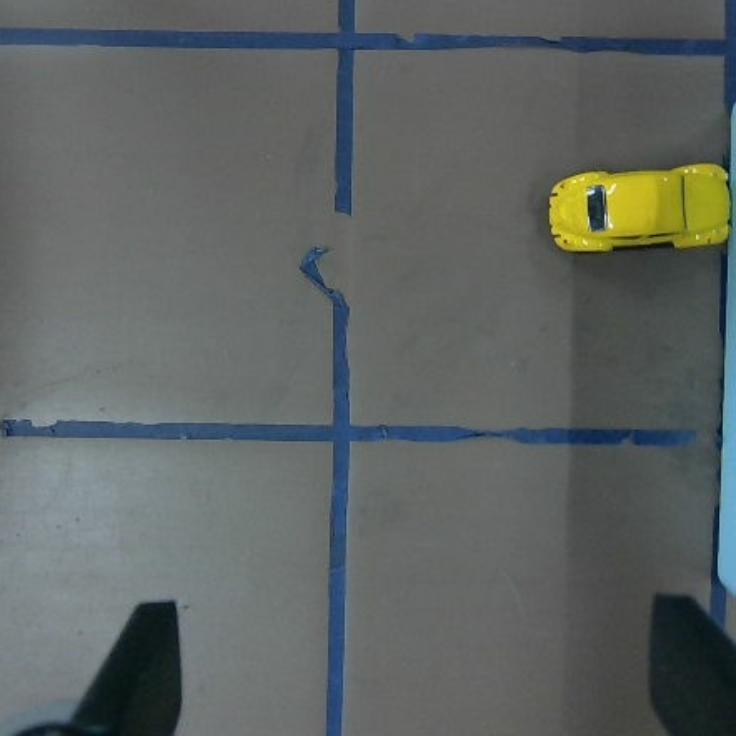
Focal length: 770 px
| required end effector move to reach the car | right: 172 millimeters, up: 106 millimeters, forward: 291 millimeters |
